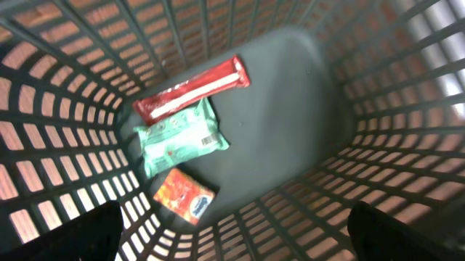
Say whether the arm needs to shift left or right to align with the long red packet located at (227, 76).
The long red packet located at (227, 76)? left.

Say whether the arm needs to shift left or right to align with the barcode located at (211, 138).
The barcode located at (211, 138)? left.

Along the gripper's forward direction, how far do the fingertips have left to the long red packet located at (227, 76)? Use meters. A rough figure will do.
0.29 metres.

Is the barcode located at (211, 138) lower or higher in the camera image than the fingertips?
In the camera image, the barcode located at (211, 138) appears higher than the fingertips.

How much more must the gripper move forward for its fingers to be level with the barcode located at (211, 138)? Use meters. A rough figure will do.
0.24 metres.

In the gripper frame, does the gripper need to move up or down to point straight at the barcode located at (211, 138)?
Move down.

